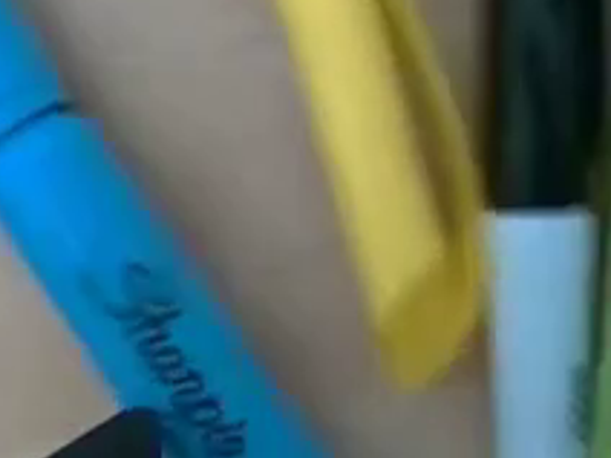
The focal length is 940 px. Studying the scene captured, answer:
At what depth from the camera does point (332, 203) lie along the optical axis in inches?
4.64

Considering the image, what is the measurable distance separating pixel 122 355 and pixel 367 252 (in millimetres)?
31

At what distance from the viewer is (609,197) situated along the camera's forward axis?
114 millimetres

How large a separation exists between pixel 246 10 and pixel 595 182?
4.7 centimetres

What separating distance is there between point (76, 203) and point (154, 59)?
22mm

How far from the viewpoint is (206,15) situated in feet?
0.38

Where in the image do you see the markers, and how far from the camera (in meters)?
[232, 450], 0.108 meters

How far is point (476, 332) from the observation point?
0.12 meters

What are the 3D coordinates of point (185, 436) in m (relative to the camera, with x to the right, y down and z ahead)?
(-0.014, 0.024, 0.108)

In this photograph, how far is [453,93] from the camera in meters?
0.11

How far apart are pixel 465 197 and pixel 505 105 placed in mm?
12

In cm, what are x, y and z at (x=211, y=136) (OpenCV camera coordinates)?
(-1.2, -1.1, 11.8)

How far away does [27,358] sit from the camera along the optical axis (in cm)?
12.6

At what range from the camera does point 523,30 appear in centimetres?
10.5

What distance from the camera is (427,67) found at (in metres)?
0.11
